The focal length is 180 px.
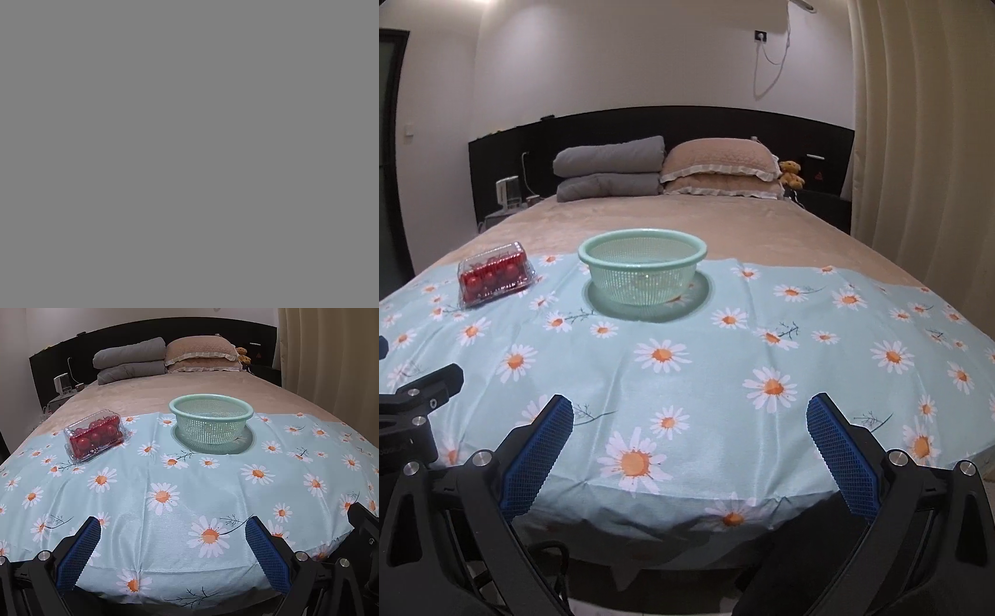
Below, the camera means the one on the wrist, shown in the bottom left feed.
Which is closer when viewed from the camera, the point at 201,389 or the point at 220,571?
the point at 220,571

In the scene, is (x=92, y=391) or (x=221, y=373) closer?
(x=92, y=391)

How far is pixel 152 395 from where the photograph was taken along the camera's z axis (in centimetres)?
78.4

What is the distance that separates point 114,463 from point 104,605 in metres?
0.284

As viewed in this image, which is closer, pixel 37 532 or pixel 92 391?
pixel 37 532

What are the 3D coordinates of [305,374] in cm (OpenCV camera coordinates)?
(109.6, -80.3, 126.9)

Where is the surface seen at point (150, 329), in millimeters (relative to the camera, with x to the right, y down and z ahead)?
(-364, -1388, 1480)

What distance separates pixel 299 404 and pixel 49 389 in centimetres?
246.6

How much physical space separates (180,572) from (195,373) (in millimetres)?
1395

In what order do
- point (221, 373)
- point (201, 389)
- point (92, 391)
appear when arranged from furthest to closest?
1. point (221, 373)
2. point (92, 391)
3. point (201, 389)

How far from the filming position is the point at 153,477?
32.4cm

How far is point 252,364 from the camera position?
1.765 metres

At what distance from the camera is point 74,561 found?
6.6 centimetres

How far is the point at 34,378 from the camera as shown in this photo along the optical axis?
1.453 m

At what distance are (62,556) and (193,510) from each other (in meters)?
0.221

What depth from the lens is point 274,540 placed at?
0.275ft

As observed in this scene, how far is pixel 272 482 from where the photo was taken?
1.020 ft

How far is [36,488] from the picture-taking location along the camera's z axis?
29.3 cm

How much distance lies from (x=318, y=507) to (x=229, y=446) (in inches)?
9.60

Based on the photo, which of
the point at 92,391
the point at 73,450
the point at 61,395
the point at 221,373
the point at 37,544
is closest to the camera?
the point at 37,544

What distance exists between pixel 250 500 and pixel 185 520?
4.43 inches

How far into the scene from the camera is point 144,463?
0.361m

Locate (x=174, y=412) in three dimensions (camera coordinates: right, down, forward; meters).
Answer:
(-0.032, -0.111, 0.389)
